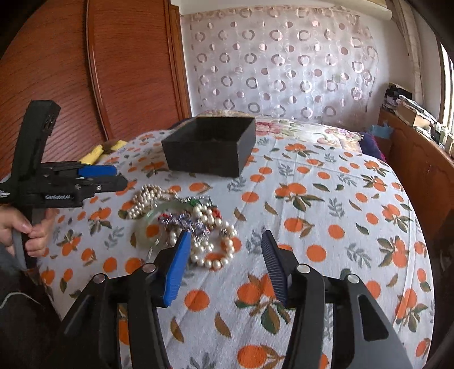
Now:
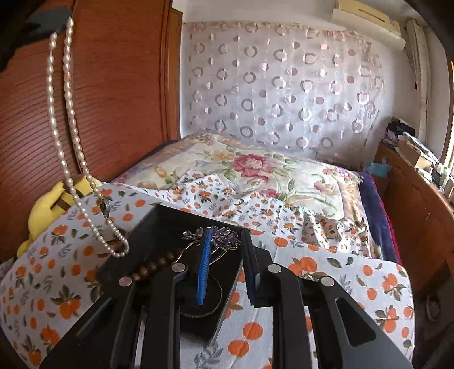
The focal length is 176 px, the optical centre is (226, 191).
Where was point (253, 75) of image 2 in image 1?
[253, 56]
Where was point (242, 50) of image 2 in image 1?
[240, 34]
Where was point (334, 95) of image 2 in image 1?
[331, 66]
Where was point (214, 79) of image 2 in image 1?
[218, 62]
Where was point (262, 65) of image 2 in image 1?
[261, 45]
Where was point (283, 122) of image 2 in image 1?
[286, 96]
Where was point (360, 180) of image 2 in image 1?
[361, 138]
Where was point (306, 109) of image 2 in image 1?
[306, 81]
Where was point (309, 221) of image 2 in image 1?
hidden
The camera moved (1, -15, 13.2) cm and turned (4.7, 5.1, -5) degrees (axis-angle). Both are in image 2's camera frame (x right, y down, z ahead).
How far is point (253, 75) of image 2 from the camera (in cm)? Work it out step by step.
Match in image 1: (253, 56)
Lens distortion: too large to triangulate
Depth by eye ≈ 156.7 cm
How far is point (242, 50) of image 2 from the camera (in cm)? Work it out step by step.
Match in image 1: (240, 34)
Lens distortion: too large to triangulate
Depth by eye ≈ 143.7 cm
